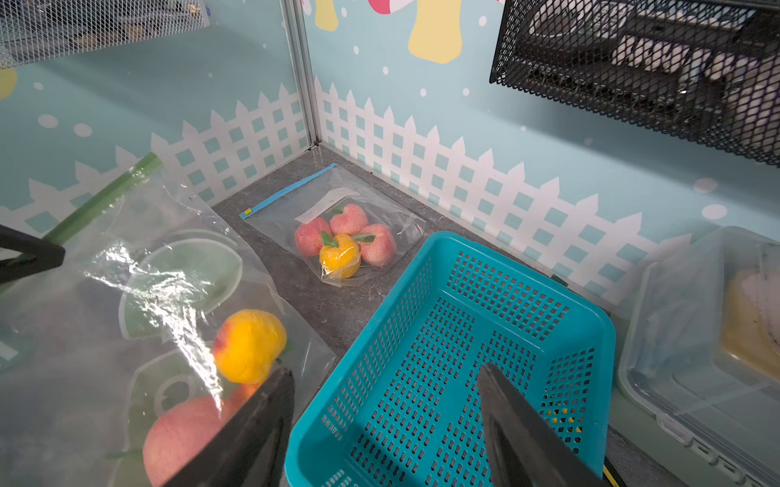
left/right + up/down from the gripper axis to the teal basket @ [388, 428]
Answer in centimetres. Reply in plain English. It's 0.4 cm right and 28.8 cm down in the gripper's frame.
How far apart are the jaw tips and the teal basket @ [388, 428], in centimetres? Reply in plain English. Close to 32.7 cm.
